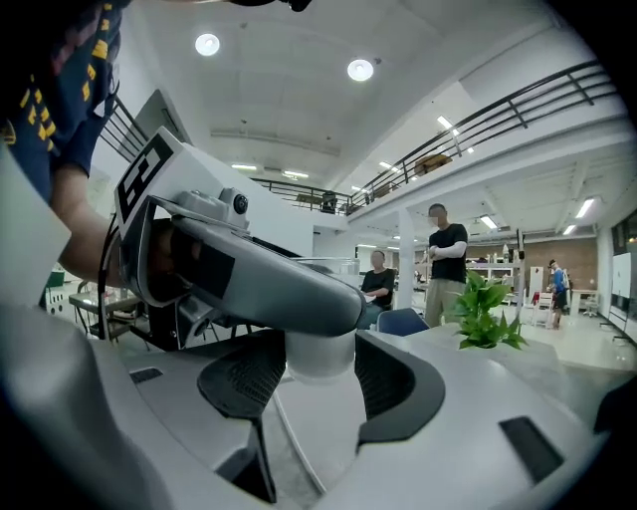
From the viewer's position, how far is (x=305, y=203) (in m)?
5.08

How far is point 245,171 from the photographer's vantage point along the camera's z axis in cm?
635.7

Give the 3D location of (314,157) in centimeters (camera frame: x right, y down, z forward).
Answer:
(-22.6, -450.6, 614.1)

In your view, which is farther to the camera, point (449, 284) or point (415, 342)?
point (449, 284)

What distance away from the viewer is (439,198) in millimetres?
2241

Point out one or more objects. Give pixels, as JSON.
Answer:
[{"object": "cup", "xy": [321, 374]}]

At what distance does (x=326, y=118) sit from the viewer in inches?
163.48

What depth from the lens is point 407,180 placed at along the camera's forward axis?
2.95 metres

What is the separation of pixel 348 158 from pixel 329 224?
302.5 centimetres

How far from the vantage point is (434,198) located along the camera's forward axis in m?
2.28

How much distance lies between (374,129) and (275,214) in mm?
4113

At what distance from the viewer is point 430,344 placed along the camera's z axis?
0.51 metres

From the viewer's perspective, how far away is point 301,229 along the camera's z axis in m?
3.18

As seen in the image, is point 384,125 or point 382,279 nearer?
point 382,279

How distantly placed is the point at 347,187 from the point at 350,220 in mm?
3512

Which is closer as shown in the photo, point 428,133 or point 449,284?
point 449,284

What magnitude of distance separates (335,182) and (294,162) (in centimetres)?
223.8

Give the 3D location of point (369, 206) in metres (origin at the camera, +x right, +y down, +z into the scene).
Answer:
(1.414, -1.385, 3.945)
